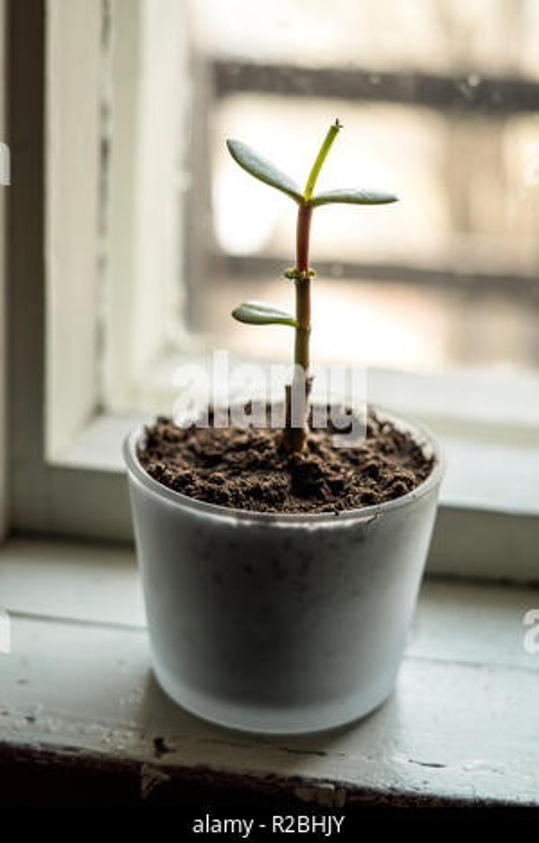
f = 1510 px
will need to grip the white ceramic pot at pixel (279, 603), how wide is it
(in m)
About 0.075 m across.
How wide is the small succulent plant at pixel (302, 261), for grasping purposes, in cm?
Around 5.1 cm across.
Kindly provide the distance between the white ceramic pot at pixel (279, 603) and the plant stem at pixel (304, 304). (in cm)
Best guess: 8.2 cm.
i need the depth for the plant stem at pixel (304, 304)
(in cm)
It's about 41.9 cm away.
